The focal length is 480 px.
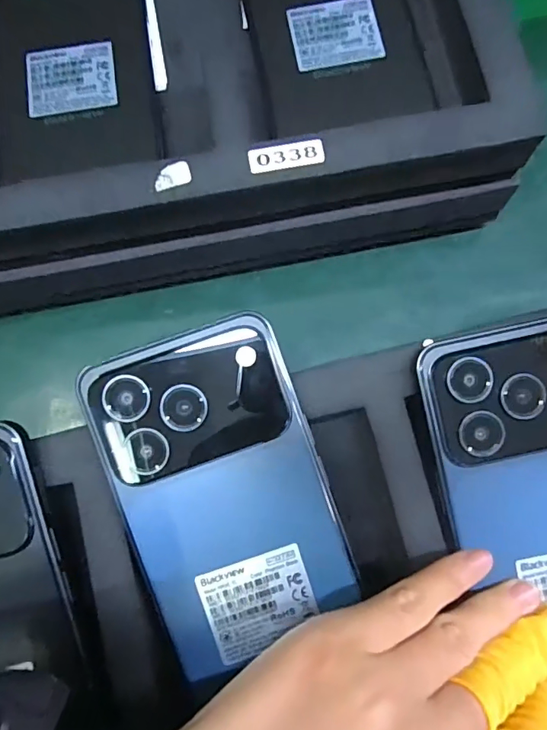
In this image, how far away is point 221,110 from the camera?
21.7 centimetres

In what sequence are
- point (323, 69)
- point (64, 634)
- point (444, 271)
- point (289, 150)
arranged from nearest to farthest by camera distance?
point (64, 634)
point (289, 150)
point (323, 69)
point (444, 271)

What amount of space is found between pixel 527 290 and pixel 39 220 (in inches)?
9.25

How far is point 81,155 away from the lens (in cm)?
22.1

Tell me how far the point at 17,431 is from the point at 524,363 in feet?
0.709

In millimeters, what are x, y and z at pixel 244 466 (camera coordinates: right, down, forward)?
(-10, 38, 179)

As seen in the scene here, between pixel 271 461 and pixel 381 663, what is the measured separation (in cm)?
7.5

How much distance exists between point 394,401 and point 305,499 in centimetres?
5.2

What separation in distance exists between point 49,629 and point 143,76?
241mm

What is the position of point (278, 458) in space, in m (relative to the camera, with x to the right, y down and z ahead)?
(0.002, 0.035, 0.179)

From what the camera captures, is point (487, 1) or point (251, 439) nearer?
point (251, 439)

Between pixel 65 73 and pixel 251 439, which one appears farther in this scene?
pixel 65 73

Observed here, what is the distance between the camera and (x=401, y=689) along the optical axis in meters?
0.126

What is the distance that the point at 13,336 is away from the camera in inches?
10.91

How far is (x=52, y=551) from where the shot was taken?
0.180 metres

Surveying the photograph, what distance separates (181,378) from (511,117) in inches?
6.66

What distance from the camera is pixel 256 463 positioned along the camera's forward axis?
0.179 meters

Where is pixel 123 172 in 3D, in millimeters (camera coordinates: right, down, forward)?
(-61, -78, 205)

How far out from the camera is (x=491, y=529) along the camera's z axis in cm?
17.7

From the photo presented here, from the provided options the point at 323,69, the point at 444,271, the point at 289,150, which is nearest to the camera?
the point at 289,150

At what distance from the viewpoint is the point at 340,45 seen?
231mm

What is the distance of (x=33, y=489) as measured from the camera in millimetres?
182

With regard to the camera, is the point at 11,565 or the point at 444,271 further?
the point at 444,271
